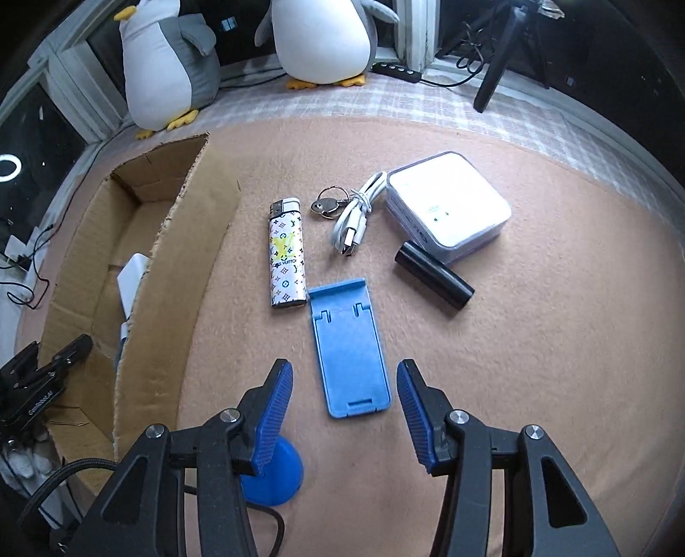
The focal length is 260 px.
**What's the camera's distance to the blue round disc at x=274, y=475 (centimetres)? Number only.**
12.1

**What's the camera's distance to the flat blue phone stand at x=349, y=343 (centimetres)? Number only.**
15.0

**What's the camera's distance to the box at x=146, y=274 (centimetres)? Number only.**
10.9

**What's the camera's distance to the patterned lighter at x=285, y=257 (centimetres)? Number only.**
16.5

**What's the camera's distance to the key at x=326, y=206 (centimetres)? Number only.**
18.3

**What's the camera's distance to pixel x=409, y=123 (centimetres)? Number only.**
21.3

